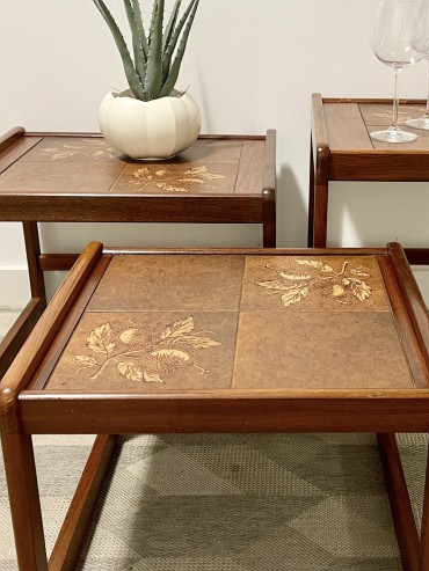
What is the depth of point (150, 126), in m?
1.57
